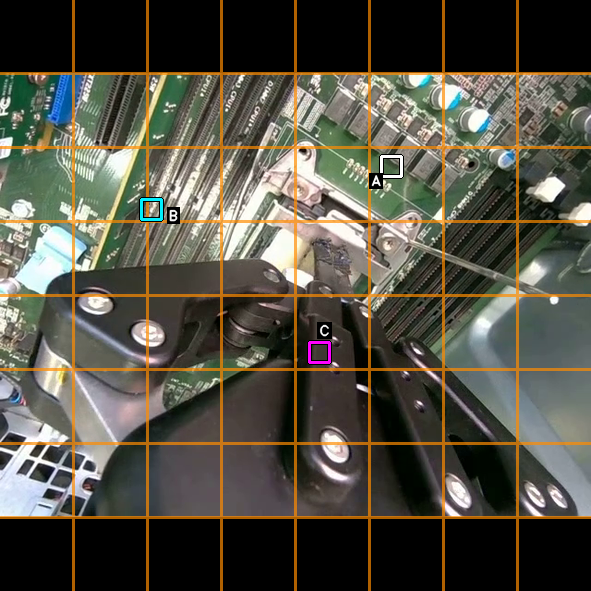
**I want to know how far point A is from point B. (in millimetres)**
Around 102 millimeters

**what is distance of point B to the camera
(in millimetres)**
Around 155 millimeters

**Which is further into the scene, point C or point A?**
Point A

